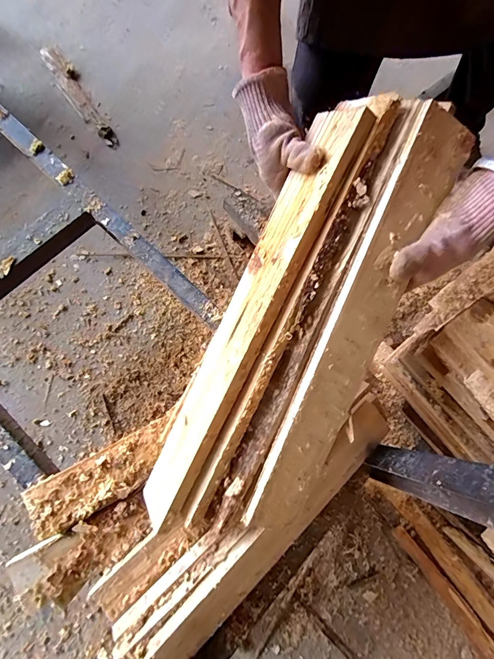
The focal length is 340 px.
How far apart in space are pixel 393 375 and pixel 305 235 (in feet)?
1.180

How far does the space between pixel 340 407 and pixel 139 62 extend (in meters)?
1.195

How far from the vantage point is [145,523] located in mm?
491

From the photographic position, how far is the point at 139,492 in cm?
49.6

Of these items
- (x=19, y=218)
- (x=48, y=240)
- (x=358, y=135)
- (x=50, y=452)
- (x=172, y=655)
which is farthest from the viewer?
(x=19, y=218)

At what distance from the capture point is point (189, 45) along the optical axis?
1061 mm

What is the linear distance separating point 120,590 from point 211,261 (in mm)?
666

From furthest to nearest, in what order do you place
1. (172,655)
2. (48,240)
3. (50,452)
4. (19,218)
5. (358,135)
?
(19,218) → (50,452) → (48,240) → (172,655) → (358,135)

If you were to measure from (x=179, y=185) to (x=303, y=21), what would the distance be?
1.840ft

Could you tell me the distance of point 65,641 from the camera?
2.128 feet

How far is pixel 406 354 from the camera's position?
516 mm

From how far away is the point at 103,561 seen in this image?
476 millimetres

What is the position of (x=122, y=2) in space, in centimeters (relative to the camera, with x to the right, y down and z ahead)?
(-40.2, -106.0, 110.1)

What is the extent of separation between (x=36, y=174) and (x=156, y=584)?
997 mm

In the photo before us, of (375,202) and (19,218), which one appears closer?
(375,202)

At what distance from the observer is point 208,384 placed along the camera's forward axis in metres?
0.416

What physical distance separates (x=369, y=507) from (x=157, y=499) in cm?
50.8

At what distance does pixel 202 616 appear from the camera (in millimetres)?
450

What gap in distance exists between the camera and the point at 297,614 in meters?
0.678

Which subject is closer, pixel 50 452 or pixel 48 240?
pixel 48 240

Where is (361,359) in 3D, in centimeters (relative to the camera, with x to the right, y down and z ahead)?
(13.2, 3.5, 39.1)

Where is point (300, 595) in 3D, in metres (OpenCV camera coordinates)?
(0.109, 0.537, 0.687)

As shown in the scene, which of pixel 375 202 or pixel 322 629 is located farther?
pixel 322 629
